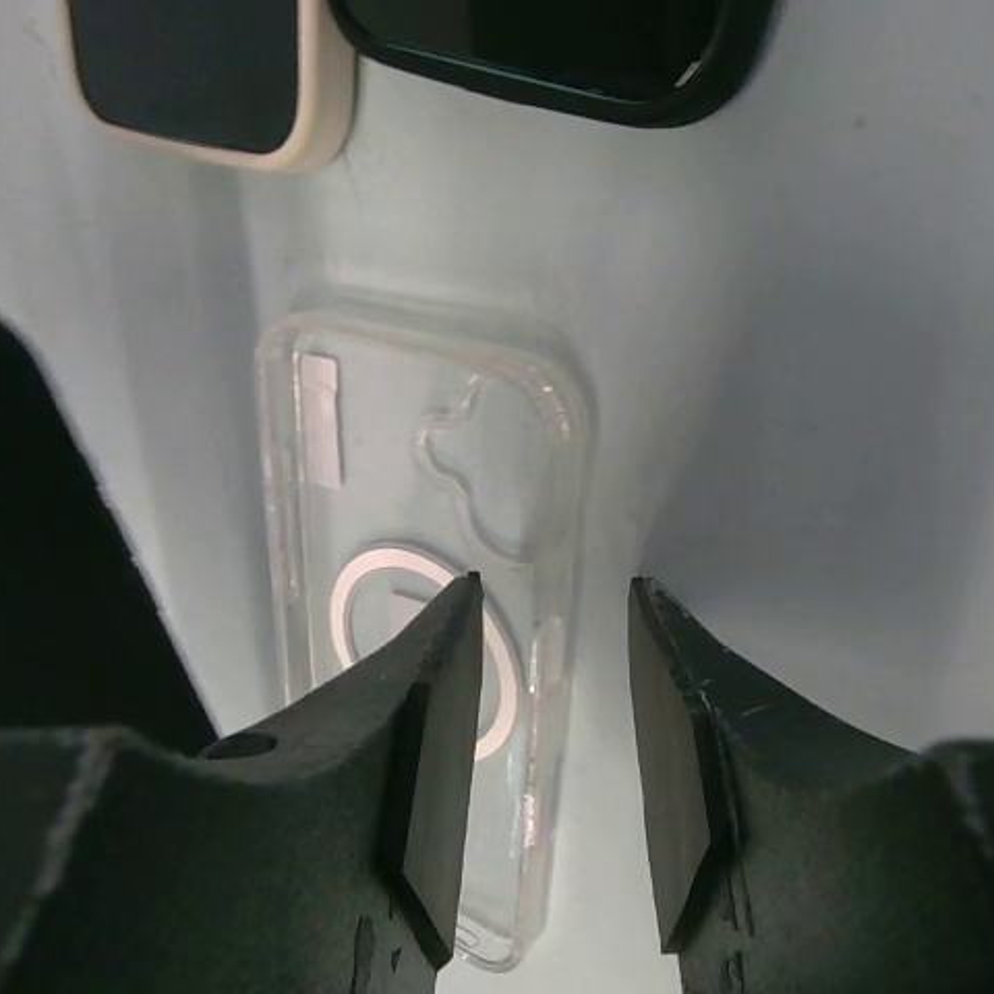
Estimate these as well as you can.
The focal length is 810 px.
Measured at the fingertips, my distance to the case at [425, 425] is 4 centimetres.
Distance from the fingertips to the black phone at [647, 63]: 9 centimetres.
